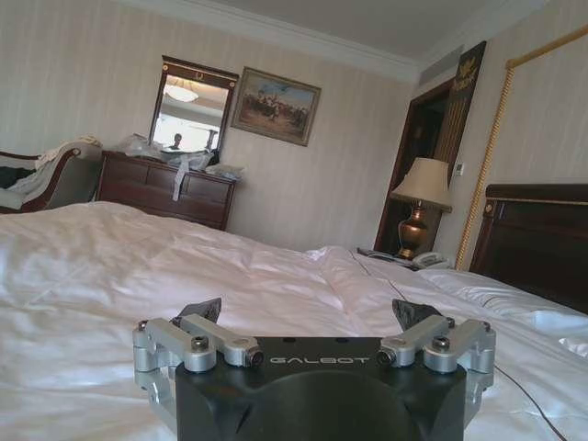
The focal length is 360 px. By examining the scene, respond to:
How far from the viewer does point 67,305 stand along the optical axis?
1.999 ft

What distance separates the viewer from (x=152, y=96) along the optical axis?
356.4cm

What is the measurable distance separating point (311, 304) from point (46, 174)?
2874 millimetres

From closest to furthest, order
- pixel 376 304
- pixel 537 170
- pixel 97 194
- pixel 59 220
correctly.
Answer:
pixel 376 304 < pixel 59 220 < pixel 537 170 < pixel 97 194

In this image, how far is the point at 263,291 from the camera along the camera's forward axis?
36.08 inches

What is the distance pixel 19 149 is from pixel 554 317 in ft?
14.262

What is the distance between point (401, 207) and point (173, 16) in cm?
298.3

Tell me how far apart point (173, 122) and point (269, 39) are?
1.290 metres

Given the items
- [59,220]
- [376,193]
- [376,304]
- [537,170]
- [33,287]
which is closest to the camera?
[33,287]

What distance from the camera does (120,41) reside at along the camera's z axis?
3483 mm

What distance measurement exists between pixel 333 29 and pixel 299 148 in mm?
1192

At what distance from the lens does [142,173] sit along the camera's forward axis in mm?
3162

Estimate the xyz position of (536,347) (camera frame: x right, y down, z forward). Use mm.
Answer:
(496, 252, 715)

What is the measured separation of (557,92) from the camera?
1846 mm

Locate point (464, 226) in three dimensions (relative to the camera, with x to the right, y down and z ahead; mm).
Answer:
(1167, 25, 2387)

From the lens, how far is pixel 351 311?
0.886 metres

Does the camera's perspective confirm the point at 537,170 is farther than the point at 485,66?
No

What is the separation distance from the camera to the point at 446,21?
2.914m

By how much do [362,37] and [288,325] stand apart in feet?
11.597

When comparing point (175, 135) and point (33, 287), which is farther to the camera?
point (175, 135)

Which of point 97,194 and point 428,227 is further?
point 97,194

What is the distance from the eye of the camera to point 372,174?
387.0 centimetres

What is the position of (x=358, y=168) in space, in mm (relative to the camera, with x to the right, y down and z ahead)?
(742, -580, 3850)
